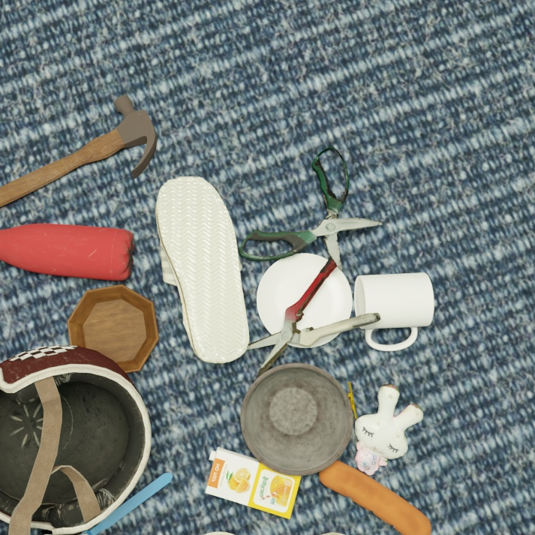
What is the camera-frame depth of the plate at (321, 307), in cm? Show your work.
Edge pixels: (256, 293), (352, 293)
Actual size parallel to the image plane ≈ 13.6 cm
Size in pixels = 352 - 256 = 96 px
Focal length ≈ 690 px
Depth = focal length × actual size / size in pixels = 690 × 13.6 / 96 = 97.8 cm
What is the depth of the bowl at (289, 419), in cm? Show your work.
Edge pixels: (240, 419), (353, 419)
Actual size parallel to the image plane ≈ 15.1 cm
Size in pixels = 353 - 240 = 113 px
Depth = focal length × actual size / size in pixels = 690 × 15.1 / 113 = 92.2 cm
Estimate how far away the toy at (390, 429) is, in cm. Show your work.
Edge pixels: (412, 403), (361, 471)
Actual size parallel to the image plane ≈ 11.5 cm
Size in pixels = √((412 - 361)² + (471 - 403)²) = 85 px
Depth = focal length × actual size / size in pixels = 690 × 11.5 / 85 = 93.4 cm
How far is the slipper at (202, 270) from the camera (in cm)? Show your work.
Edge pixels: (190, 176), (216, 364)
Actual size parallel to the image plane ≈ 26.7 cm
Size in pixels = √((216 - 190)² + (364 - 176)²) = 190 px
Depth = focal length × actual size / size in pixels = 690 × 26.7 / 190 = 97.0 cm
